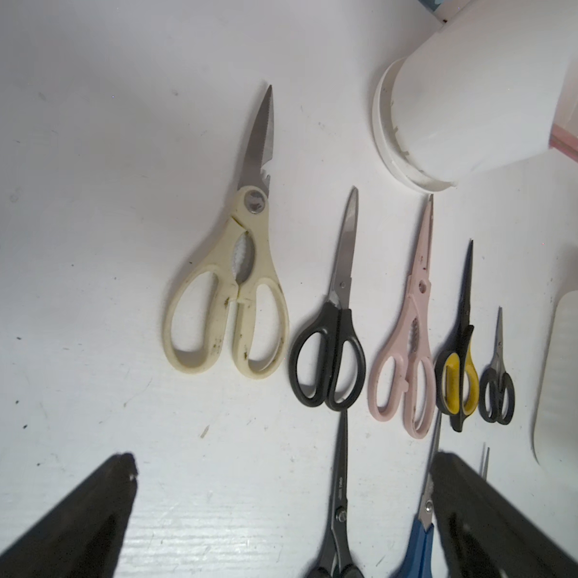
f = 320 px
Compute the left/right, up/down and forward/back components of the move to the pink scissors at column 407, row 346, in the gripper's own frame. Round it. Right: 0.11m, then down: 0.09m, then forward: 0.17m.
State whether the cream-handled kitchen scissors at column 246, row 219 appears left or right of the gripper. Left.
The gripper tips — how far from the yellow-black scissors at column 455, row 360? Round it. 0.27m.
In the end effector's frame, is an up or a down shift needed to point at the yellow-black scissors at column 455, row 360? Down.
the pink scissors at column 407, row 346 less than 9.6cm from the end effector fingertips No.
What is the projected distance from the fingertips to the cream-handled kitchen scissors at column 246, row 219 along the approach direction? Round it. 0.15m.
